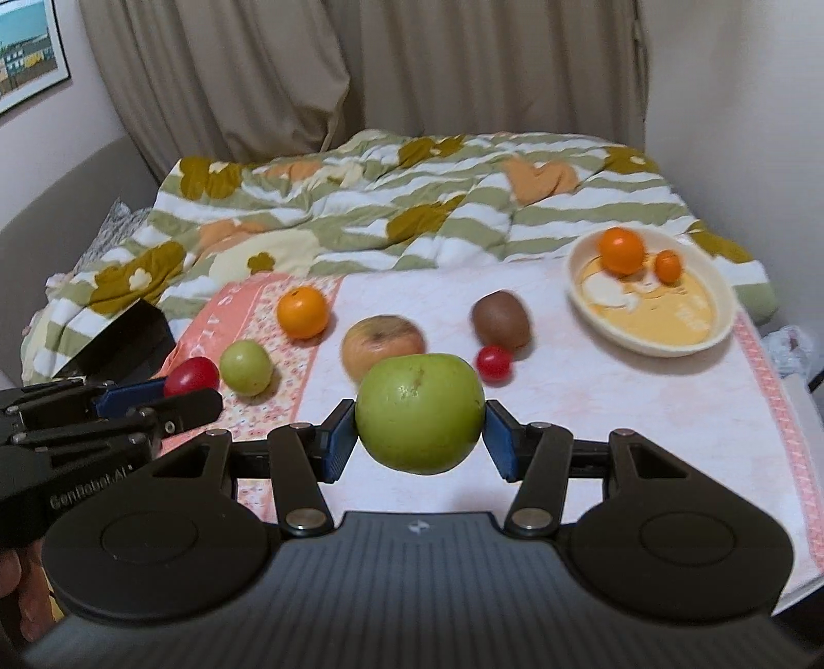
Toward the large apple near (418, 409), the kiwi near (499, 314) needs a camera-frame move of 7.3 cm left, 3.2 cm down and 22.1 cm back.
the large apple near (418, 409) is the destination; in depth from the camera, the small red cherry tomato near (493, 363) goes closer
